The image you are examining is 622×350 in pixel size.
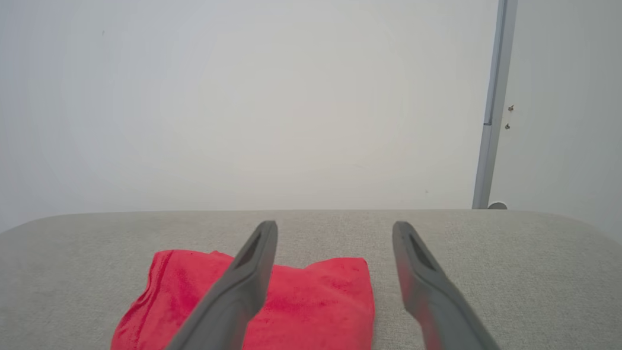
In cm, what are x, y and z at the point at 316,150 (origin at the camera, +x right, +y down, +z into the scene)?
(1.3, -5.0, 63.0)

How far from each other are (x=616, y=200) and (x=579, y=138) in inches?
7.25

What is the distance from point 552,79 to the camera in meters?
0.511

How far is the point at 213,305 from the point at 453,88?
587 millimetres

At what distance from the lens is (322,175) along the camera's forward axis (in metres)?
0.651

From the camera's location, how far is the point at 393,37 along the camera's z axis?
52.5 cm

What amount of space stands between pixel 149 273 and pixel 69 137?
1.909ft

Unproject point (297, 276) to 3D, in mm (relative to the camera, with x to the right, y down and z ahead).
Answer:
(-11, 90, 260)

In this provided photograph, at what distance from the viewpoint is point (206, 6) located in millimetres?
548

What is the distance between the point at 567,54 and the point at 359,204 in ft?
1.602

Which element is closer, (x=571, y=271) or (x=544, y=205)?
(x=571, y=271)

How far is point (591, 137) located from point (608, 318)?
1.540ft

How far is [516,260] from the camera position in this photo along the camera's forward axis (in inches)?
12.41

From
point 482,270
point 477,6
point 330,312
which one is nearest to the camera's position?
point 330,312

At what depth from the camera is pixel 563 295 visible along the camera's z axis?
26.3 cm

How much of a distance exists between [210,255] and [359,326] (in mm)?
169

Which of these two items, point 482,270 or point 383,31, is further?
point 383,31

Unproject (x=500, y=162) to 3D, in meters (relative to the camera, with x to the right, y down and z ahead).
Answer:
(0.395, -0.026, 0.585)

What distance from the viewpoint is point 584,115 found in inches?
20.64

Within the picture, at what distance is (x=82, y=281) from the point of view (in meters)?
0.376

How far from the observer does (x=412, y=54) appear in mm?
531

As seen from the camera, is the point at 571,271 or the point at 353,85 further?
the point at 353,85

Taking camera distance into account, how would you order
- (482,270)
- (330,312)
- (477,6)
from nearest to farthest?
(330,312) < (482,270) < (477,6)
